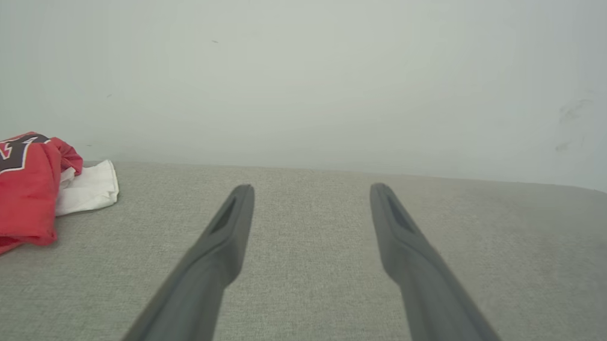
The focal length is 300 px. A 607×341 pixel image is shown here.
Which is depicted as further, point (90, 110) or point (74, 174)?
point (90, 110)

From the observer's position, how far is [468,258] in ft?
0.996

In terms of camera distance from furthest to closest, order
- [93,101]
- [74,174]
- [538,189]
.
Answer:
[93,101]
[538,189]
[74,174]

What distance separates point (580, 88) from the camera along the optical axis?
635mm

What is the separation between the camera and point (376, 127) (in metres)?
0.651

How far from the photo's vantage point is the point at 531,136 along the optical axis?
0.685 metres

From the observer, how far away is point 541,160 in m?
0.717

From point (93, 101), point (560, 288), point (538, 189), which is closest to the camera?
point (560, 288)

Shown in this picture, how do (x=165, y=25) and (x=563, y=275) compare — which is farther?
(x=165, y=25)

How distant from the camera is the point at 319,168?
687 millimetres

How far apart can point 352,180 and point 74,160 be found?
391 mm

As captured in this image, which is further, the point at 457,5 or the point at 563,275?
the point at 457,5

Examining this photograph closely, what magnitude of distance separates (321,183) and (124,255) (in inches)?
10.14

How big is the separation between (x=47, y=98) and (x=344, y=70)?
0.588m

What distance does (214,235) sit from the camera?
83mm

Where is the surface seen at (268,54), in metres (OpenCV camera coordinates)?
(-0.067, -0.224, 0.572)

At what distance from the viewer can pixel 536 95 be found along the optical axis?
0.638 m

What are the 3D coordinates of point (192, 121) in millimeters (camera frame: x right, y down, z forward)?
(-229, -101, 624)

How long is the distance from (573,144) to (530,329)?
2.368ft

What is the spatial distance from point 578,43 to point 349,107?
529 mm

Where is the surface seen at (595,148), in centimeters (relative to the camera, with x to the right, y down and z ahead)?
(77.8, -5.8, 71.2)

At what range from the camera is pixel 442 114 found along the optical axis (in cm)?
64.6

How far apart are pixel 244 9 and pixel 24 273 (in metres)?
0.491
